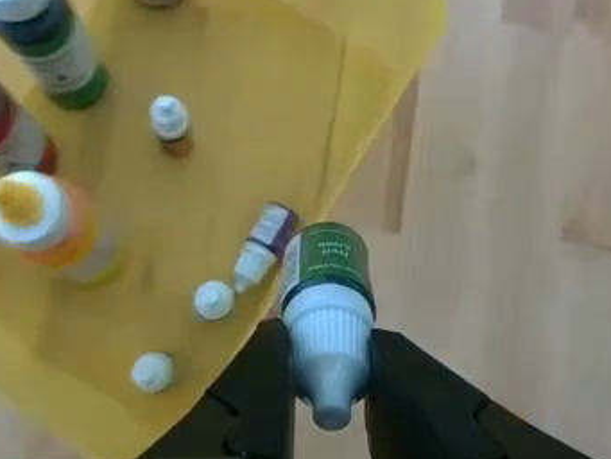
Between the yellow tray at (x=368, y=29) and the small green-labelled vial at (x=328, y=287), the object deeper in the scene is the yellow tray.
